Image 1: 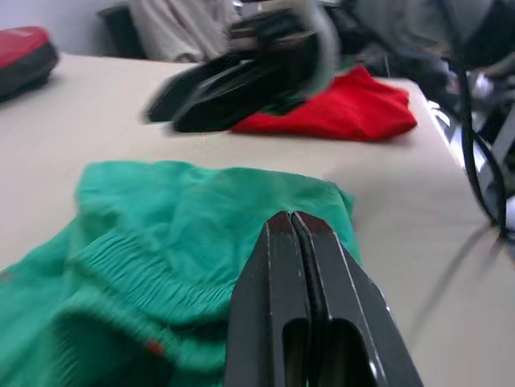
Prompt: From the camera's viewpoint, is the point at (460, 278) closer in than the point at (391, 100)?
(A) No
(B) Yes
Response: B

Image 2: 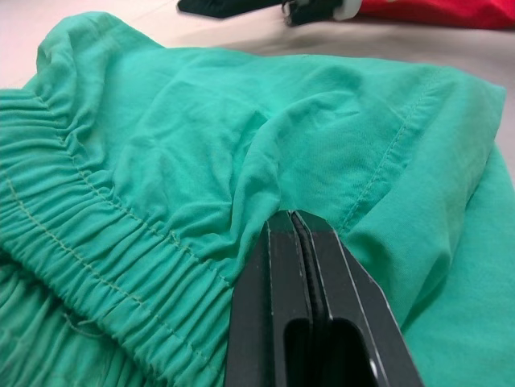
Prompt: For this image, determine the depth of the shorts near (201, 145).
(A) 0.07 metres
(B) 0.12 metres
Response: B

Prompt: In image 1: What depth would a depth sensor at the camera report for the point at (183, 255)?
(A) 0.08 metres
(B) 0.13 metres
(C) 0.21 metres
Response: B

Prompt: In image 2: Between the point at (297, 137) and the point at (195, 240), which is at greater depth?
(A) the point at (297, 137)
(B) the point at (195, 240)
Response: A

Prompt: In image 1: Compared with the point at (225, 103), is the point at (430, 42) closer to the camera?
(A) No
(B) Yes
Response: A

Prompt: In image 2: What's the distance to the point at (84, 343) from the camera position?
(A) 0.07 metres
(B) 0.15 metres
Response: A

